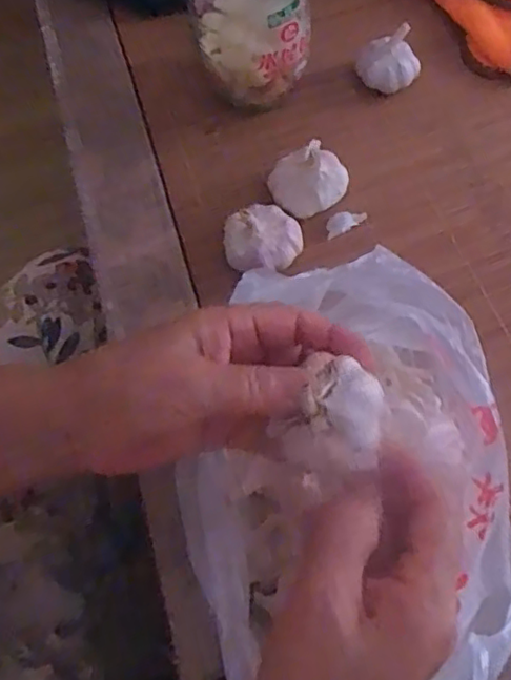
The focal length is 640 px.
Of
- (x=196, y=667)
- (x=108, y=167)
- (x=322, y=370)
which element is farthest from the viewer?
(x=108, y=167)

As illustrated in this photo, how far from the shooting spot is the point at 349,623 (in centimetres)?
27.5

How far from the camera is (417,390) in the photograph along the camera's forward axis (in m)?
0.421

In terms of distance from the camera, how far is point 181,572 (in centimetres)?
42.8

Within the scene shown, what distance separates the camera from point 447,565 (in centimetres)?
27.6

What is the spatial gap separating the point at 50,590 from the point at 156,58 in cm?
45.2

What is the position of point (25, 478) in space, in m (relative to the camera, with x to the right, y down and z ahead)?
(-0.105, 0.059, 0.345)

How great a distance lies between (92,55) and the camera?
0.598 meters

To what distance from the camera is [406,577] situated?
275 mm

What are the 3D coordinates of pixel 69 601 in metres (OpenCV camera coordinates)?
(-0.129, 0.181, 0.553)

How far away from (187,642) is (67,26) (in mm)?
524

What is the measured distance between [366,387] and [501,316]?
204mm

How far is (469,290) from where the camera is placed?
469 mm

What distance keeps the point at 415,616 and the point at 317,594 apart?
0.040m

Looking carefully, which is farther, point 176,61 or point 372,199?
point 176,61

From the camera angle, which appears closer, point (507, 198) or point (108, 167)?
point (507, 198)

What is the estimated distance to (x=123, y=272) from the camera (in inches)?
19.89

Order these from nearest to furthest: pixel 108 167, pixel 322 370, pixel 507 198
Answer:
pixel 322 370, pixel 507 198, pixel 108 167

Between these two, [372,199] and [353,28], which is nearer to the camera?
[372,199]

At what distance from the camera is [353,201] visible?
19.87 inches

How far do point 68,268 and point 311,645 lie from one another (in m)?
0.410

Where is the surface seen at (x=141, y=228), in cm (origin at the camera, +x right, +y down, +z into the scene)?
(-8.8, -9.2, 51.4)

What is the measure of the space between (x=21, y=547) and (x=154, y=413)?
0.943 ft
